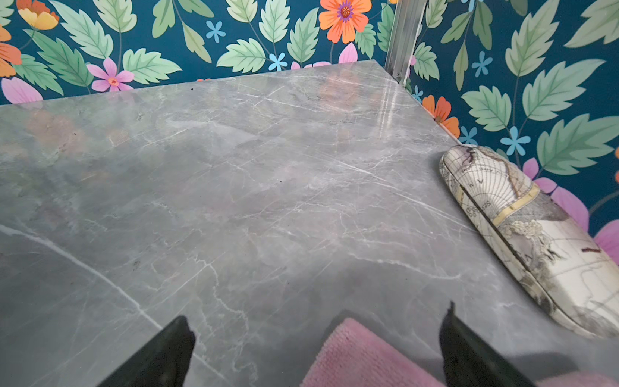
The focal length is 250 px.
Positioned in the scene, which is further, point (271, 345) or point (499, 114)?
point (499, 114)

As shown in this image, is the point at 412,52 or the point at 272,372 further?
the point at 412,52

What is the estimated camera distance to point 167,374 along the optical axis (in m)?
0.078

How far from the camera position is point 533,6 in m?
0.252

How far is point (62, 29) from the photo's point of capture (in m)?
0.323

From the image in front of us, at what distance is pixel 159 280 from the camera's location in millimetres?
189

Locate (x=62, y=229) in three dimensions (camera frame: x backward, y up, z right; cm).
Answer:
(-21.7, -2.9, -21.6)

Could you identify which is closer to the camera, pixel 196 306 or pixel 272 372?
pixel 272 372

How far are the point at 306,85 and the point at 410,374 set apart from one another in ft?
1.180

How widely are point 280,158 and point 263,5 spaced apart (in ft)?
0.783

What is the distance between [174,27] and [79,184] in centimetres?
24.0

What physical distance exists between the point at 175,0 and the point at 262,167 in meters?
0.265

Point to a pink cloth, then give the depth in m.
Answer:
[364, 371], 0.153 m

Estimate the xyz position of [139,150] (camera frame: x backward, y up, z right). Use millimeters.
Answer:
(-287, 47, -197)

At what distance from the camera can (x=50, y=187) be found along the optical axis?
9.77 inches

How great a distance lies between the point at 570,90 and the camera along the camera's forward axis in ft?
0.778

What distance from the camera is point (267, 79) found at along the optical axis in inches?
16.04

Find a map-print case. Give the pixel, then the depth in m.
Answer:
(543, 247), 0.171 m

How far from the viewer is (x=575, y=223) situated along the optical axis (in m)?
0.183
